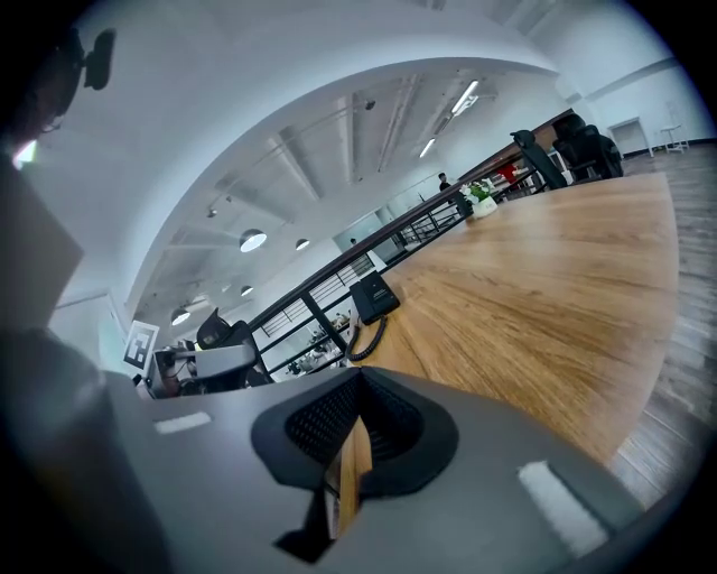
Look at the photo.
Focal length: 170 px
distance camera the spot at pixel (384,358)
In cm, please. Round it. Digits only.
31

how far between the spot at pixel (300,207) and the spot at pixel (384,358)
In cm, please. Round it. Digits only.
597

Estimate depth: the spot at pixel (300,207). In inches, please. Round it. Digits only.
206

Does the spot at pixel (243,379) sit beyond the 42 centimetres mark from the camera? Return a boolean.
False

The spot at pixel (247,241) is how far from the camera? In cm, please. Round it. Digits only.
247

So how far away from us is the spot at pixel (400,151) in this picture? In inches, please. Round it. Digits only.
184

